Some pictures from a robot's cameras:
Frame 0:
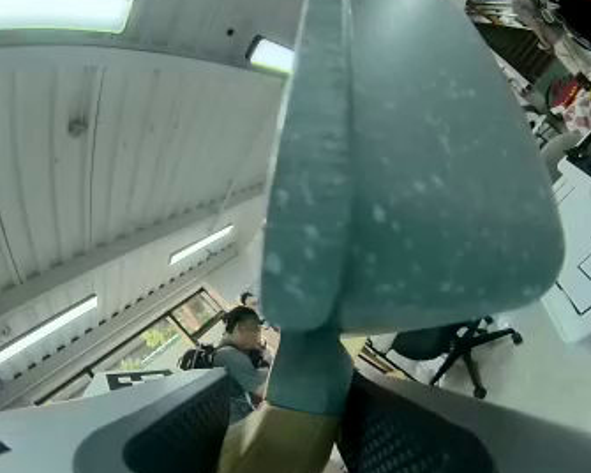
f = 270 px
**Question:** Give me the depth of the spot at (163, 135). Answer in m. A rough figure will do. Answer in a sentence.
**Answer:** Seen from the camera, the spot at (163, 135) lies at a depth of 2.1 m.

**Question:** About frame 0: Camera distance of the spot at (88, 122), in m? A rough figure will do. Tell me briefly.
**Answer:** The depth of the spot at (88, 122) is 1.4 m.

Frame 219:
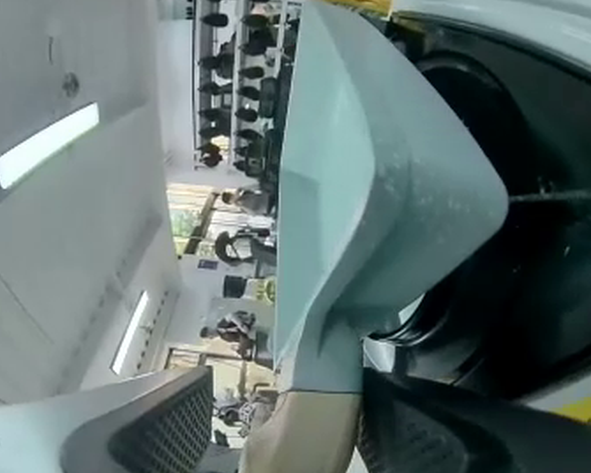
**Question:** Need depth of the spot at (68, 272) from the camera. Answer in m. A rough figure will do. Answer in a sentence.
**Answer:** In camera coordinates, the spot at (68, 272) has a depth of 2.1 m.

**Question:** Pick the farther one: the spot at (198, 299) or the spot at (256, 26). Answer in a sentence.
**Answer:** Of the spot at (198, 299) and the spot at (256, 26), the more remote from the camera is the spot at (198, 299).

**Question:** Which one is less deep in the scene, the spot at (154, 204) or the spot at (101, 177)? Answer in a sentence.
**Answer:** Comparing the spot at (154, 204) with the spot at (101, 177), the nearer to the camera is the spot at (101, 177).

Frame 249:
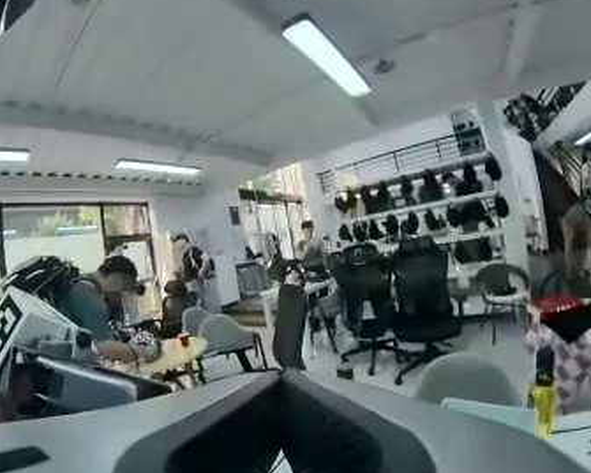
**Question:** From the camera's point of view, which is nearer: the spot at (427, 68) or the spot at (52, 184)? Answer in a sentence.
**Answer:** Between the spot at (427, 68) and the spot at (52, 184), the lens is nearest to the spot at (427, 68).

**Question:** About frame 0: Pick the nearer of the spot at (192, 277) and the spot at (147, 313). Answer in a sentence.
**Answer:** When the spot at (192, 277) and the spot at (147, 313) are compared by distance to the camera, the closer is the spot at (147, 313).

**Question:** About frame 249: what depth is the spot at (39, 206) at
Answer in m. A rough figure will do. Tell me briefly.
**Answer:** The spot at (39, 206) is at a depth of 3.1 m.

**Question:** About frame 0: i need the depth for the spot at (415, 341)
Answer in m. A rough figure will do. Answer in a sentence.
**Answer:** The spot at (415, 341) appears at a camera distance of 1.5 m.

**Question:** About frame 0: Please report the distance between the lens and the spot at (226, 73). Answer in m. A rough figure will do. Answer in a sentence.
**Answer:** The distance between the camera and the spot at (226, 73) comes out to 1.8 m.

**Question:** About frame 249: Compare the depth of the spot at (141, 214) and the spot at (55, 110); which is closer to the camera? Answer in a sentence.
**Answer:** Of the spot at (141, 214) and the spot at (55, 110), the lower depth value goes to the spot at (55, 110).

